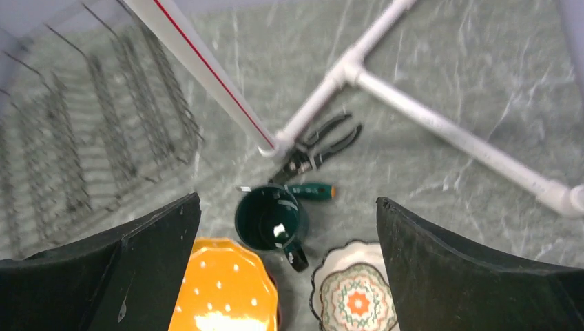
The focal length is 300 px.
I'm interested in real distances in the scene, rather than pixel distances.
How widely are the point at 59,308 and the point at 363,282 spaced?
38.3 cm

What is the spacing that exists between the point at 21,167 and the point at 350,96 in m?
0.67

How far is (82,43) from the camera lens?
68.6 centimetres

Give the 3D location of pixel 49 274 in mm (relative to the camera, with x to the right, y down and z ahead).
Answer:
(-51, 23, 60)

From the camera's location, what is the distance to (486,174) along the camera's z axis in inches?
16.76

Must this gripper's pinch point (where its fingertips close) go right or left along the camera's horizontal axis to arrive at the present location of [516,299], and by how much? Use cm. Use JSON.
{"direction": "right", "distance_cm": 4.5}

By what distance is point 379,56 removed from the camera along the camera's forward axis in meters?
0.52

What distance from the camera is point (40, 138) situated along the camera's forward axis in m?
0.62

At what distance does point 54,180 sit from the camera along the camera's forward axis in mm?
575

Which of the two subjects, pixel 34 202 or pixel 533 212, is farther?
pixel 34 202

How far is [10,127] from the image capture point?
64.6 centimetres

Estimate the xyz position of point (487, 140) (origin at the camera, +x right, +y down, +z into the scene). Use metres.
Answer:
(0.282, -0.035, 0.440)

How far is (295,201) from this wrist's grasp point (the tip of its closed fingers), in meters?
0.24

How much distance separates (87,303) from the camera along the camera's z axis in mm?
71

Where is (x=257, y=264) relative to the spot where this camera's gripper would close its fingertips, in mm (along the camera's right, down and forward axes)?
(-48, 118, 259)

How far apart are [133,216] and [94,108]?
0.869 ft

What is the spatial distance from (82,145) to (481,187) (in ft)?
2.34

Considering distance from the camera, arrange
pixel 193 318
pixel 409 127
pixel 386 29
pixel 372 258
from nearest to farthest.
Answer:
pixel 372 258, pixel 193 318, pixel 409 127, pixel 386 29

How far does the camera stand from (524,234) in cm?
39.3

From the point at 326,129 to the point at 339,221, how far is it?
149 mm

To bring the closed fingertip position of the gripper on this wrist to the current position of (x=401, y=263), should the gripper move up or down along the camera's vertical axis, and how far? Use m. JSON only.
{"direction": "down", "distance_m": 0.018}

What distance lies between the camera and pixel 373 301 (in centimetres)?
38.7

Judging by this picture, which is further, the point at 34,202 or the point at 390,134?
the point at 34,202

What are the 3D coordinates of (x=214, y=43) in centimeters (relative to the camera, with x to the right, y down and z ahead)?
(-16.9, -24.6, 60.5)

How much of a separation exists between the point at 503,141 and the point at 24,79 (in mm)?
985

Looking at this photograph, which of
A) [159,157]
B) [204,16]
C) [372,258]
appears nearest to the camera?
[372,258]

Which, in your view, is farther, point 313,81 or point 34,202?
point 34,202
